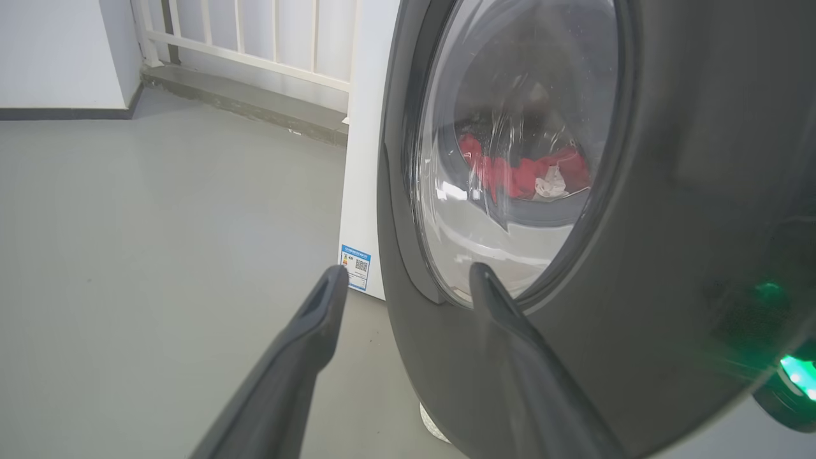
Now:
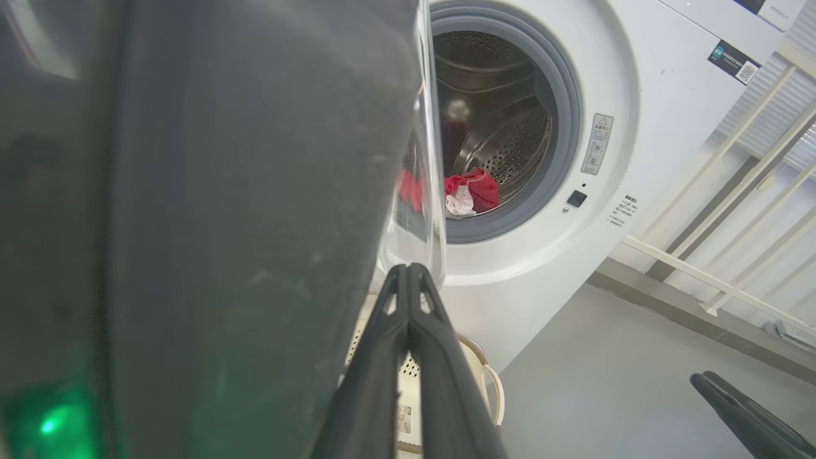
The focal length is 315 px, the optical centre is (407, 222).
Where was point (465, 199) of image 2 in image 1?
[556, 180]
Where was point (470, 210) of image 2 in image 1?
[562, 191]
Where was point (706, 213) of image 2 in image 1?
out of view
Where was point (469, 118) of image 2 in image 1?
[550, 99]
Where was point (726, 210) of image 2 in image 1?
out of view
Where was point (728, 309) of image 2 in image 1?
out of view
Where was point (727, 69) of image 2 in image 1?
out of view
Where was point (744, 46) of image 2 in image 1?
out of view
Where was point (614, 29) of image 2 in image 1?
out of view
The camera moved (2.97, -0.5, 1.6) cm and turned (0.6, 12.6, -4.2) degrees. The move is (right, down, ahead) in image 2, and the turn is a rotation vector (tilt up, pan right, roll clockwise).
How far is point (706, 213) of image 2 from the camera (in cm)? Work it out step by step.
Match in image 1: out of view, so can't triangulate
Depth ≈ 123.6 cm
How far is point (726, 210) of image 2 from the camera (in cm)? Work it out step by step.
Match in image 1: out of view, so can't triangulate
Depth ≈ 116.9 cm
